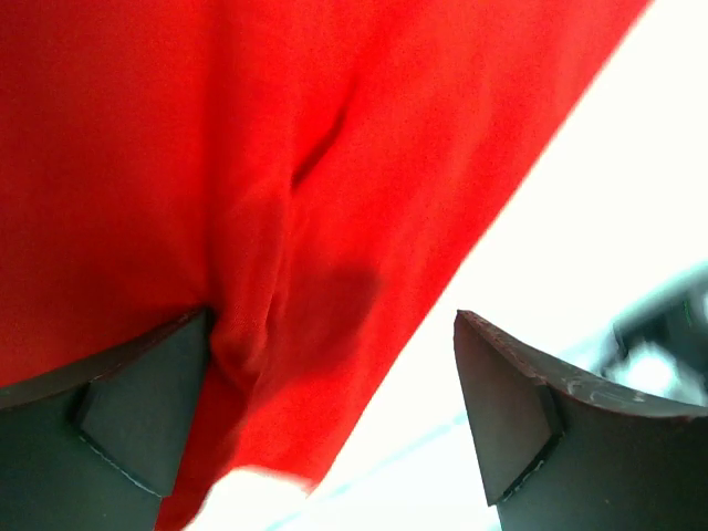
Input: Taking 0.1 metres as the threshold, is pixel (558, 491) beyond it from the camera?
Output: nope
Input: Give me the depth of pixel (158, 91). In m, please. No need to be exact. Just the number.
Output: 0.11
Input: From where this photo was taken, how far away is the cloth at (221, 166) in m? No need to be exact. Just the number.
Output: 0.12
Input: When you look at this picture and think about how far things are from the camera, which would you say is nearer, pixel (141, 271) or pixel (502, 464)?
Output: pixel (502, 464)
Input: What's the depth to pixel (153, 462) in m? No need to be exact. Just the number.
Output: 0.11
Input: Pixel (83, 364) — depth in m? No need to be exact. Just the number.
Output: 0.09
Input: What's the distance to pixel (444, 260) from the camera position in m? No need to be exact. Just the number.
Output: 0.20
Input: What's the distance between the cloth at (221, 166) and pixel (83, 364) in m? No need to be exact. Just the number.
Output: 0.06
